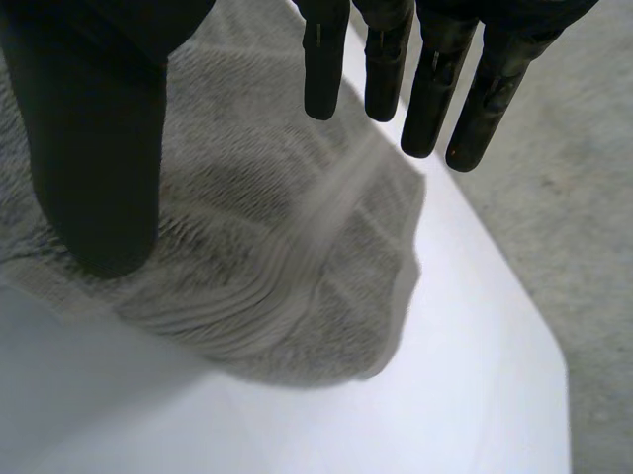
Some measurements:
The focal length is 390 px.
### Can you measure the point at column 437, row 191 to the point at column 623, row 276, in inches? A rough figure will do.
The actual distance between the point at column 437, row 191 and the point at column 623, row 276 is close to 11 inches.

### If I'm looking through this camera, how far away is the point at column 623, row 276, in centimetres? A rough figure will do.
Looking through the camera, the point at column 623, row 276 is about 53 centimetres away.

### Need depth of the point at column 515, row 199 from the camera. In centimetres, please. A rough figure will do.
Seen from the camera, the point at column 515, row 199 lies at a depth of 58 centimetres.

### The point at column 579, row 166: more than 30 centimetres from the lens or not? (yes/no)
Yes

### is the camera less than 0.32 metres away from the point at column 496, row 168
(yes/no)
No

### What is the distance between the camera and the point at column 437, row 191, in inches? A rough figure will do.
Seen from the camera, the point at column 437, row 191 lies at a depth of 22 inches.

